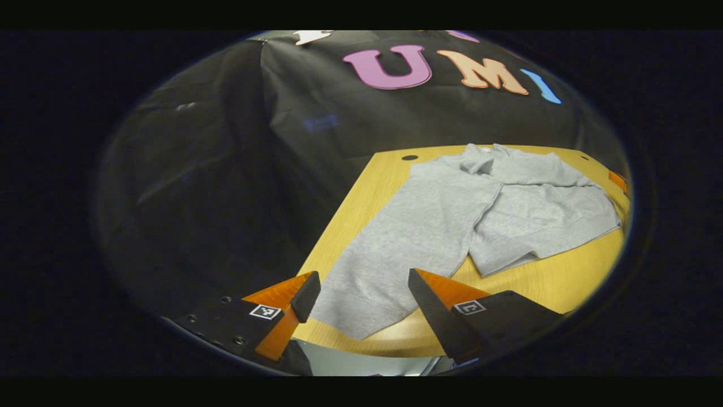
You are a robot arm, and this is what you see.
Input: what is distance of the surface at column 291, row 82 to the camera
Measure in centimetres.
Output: Approx. 52.7cm
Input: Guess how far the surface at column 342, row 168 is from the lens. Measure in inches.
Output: Approx. 31.6in
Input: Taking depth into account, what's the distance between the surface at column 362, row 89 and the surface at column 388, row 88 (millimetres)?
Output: Approx. 105mm
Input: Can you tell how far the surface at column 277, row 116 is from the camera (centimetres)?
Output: Approx. 62.5cm
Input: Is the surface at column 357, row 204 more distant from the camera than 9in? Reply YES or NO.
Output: YES
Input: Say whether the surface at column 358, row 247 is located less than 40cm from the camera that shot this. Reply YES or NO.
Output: YES
